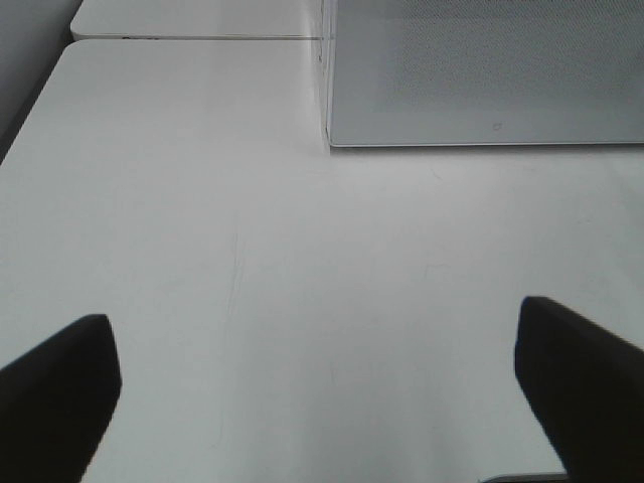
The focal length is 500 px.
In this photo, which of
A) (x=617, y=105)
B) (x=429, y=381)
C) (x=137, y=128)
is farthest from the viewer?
(x=137, y=128)

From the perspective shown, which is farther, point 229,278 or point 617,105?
point 617,105

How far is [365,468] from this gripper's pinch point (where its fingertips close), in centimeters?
25.7

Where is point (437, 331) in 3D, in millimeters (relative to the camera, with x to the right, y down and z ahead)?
(95, 91, 405)

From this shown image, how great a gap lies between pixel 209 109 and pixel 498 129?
0.331m

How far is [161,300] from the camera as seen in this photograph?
0.423 metres

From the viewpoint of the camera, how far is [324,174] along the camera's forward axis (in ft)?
1.724

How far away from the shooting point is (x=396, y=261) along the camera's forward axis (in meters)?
0.452

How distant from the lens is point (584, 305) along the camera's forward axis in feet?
1.386

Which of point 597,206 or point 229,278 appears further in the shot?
point 597,206

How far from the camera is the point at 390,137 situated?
53.0 centimetres

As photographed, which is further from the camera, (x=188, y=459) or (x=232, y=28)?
(x=232, y=28)

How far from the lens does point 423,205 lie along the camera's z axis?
0.497m

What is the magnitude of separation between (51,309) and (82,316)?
0.092 ft

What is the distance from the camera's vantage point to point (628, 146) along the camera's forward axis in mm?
557

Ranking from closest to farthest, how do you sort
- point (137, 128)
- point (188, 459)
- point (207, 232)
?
point (188, 459) → point (207, 232) → point (137, 128)

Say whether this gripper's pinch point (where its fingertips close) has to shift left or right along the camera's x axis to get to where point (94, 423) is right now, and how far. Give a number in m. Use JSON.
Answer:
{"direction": "left", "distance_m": 0.049}

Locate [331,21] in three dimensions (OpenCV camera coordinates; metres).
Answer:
(0.010, -0.175, 0.441)

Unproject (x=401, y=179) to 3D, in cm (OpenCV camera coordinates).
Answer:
(8.6, -4.2, 52.0)

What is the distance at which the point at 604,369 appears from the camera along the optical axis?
0.293 feet

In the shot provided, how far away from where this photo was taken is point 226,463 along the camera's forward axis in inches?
13.33

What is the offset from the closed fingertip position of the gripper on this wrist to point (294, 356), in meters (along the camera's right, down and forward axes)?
(-0.020, 0.076, 0.269)

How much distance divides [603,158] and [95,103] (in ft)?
1.922

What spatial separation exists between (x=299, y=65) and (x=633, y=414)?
0.631 metres

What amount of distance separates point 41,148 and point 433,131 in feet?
1.396

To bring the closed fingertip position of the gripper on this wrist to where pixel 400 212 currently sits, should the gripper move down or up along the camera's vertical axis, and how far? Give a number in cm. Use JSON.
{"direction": "up", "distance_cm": 3.8}

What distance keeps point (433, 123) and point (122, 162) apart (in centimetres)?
33.3
